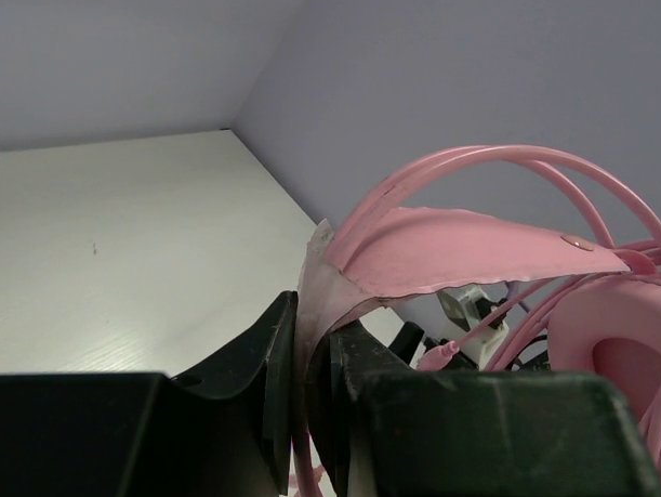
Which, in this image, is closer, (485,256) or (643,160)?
(485,256)

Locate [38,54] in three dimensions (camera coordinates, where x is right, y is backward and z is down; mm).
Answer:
(-361, -521, -239)

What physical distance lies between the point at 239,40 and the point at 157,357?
56.7 centimetres

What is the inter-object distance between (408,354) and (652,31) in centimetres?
57.6

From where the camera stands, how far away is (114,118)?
0.69 metres

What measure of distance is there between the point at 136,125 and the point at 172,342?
1.359ft

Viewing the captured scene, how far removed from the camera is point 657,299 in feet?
0.56

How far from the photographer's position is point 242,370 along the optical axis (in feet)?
0.27

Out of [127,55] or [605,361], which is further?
[127,55]

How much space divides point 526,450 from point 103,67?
718 mm

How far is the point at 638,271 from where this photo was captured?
0.17m

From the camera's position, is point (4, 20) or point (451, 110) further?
point (451, 110)

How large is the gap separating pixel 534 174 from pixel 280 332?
0.72 metres

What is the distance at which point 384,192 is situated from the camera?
143 mm

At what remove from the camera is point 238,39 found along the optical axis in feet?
2.49

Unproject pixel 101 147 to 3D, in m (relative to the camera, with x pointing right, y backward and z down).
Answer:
(-0.377, -0.692, -0.165)

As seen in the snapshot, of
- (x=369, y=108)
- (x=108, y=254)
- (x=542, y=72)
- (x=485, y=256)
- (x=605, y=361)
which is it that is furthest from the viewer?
(x=369, y=108)

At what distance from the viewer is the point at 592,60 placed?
0.62 m

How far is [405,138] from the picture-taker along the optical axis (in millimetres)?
796

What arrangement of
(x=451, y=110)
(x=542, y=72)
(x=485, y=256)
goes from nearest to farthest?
(x=485, y=256) < (x=542, y=72) < (x=451, y=110)

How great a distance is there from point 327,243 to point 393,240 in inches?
0.82

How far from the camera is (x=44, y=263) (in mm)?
514

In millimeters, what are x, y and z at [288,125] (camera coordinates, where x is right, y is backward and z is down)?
(-90, -905, -262)
